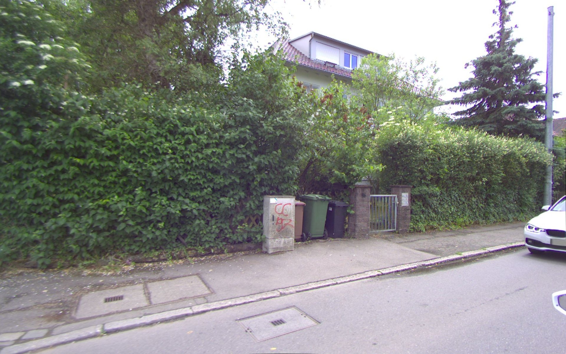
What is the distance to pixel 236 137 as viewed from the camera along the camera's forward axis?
572 cm

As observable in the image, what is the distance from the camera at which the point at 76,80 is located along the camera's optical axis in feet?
15.0

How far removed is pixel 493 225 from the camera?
1008cm

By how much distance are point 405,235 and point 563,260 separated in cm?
314

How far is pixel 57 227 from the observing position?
4.48 m

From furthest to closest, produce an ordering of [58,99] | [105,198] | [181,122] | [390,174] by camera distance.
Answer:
[390,174] > [181,122] > [105,198] > [58,99]

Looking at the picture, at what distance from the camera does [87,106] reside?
4.78 m

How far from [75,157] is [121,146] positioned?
0.65 m

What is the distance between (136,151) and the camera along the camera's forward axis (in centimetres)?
489

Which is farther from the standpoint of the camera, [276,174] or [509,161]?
[509,161]

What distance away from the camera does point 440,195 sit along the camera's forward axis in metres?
9.59

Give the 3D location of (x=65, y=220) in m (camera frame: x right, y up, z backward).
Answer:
(-3.38, -0.61, -4.46)

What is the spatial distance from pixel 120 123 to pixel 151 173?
0.91 metres

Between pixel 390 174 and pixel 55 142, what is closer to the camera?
pixel 55 142

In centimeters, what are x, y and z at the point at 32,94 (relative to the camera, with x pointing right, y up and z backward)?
(-363, 117, -416)

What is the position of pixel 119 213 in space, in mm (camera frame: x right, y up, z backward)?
(-2777, -554, -4872)

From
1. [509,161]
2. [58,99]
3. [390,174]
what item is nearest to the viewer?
[58,99]

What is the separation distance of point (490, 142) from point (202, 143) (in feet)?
34.1

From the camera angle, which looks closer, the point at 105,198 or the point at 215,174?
the point at 105,198

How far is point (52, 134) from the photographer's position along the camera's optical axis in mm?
4288

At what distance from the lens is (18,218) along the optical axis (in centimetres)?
452

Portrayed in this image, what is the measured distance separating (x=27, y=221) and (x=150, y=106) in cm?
256

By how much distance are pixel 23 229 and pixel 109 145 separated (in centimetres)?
171
